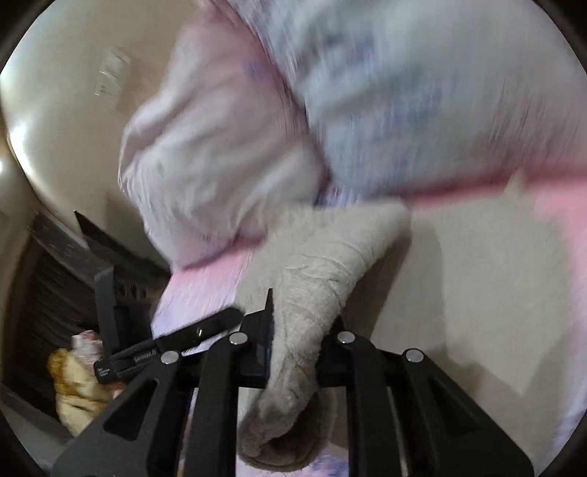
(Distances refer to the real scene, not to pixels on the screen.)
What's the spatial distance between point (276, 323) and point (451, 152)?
approximately 18.1 cm

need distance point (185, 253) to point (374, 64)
approximately 46.5 cm

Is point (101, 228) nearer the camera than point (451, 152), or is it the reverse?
point (451, 152)

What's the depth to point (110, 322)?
approximately 14.1 cm

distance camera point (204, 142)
approximately 24.0 cm

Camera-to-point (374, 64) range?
approximately 12.6 cm

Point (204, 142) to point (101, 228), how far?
approximately 97.2 cm

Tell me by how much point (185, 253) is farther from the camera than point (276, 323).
approximately 35.8 cm

